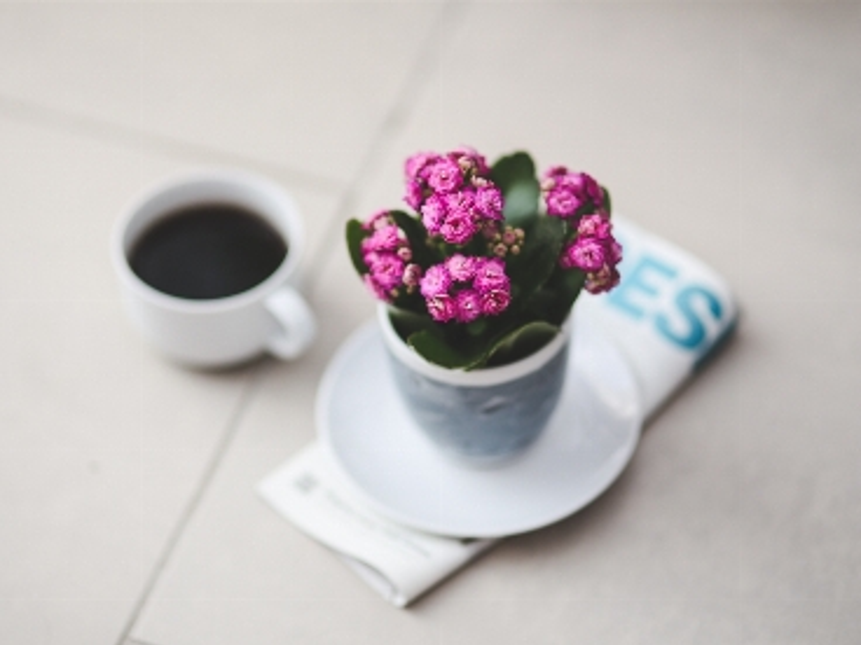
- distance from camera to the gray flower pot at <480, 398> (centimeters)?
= 72.7
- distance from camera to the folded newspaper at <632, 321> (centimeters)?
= 84.2
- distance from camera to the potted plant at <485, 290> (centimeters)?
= 67.0
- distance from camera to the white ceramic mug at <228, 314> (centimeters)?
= 80.6
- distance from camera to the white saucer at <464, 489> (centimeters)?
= 78.9
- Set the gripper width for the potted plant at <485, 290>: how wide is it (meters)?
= 0.133
